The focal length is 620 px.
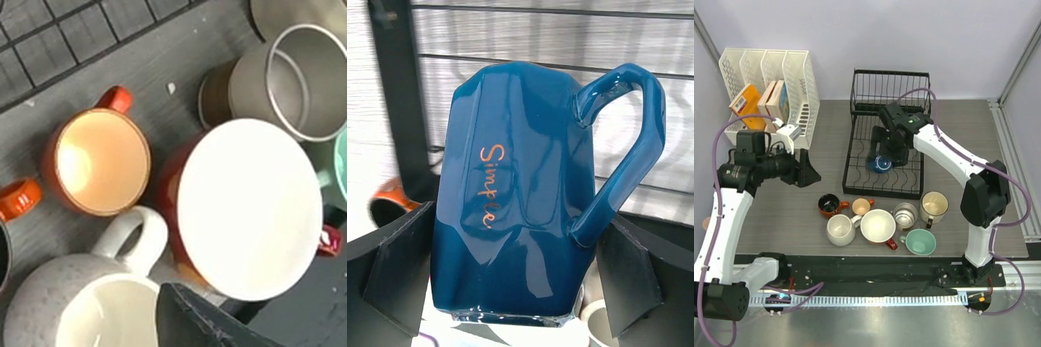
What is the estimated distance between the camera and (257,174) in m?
0.409

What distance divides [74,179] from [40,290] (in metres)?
0.070

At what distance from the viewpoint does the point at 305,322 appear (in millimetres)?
512

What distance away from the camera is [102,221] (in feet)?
1.382

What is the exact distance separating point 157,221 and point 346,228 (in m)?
0.245

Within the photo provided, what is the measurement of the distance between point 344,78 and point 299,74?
36mm

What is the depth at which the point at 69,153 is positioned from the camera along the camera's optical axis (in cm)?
36.0

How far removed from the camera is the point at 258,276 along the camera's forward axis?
0.394 m

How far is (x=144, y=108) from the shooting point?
0.451 metres

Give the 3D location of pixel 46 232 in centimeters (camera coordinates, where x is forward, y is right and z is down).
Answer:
(39.7, -8.4, 3.9)

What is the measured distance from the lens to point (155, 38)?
463mm

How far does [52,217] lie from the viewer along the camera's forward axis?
15.80 inches

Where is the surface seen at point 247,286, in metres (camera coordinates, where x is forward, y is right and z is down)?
(0.385, 0.044, 0.069)

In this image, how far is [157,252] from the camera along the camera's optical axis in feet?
1.159

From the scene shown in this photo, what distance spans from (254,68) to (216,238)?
11.5 centimetres

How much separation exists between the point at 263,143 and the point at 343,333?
0.213 metres

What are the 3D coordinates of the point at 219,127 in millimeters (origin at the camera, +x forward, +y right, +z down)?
(384, 26, -27)
